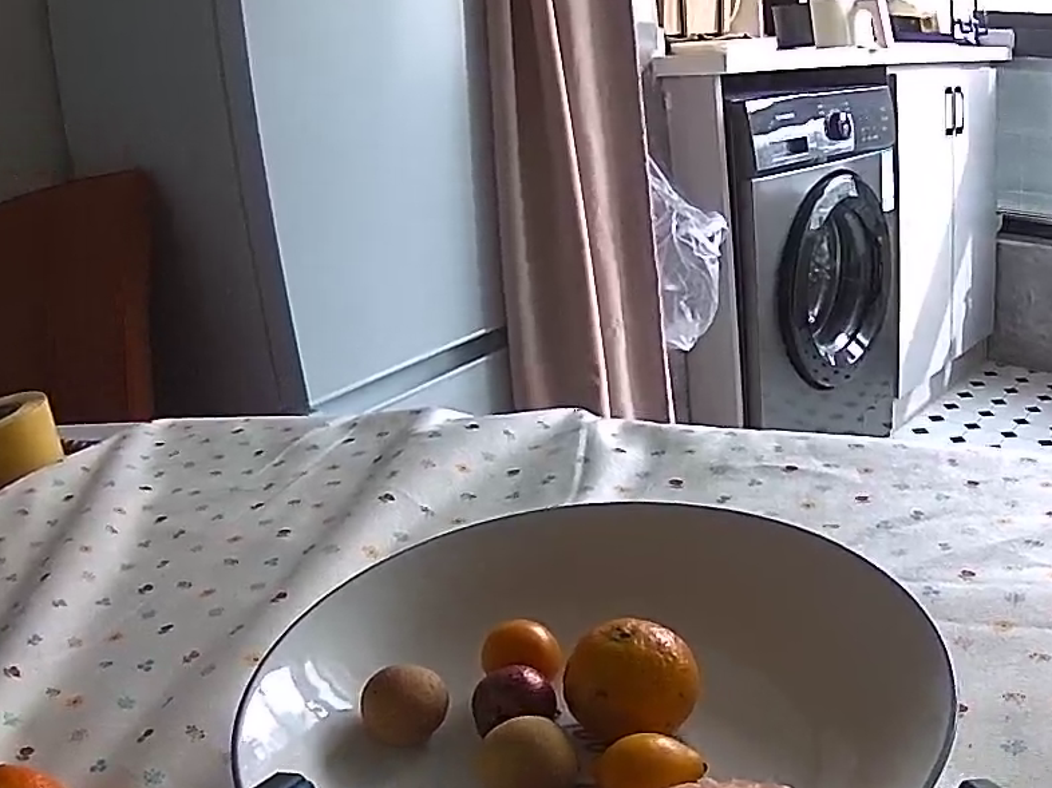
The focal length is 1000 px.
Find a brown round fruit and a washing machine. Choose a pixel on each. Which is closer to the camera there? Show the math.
Brown round fruit: at (402, 704), depth ≈ 30.2 cm
Washing machine: at (811, 161), depth ≈ 173.7 cm
Comparison: 30.2 < 173.7
Closer to the camera: brown round fruit
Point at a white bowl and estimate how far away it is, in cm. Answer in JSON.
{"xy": [826, 668], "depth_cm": 30.8}
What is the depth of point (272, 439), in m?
0.58
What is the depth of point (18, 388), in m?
1.08
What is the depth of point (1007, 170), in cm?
260.1
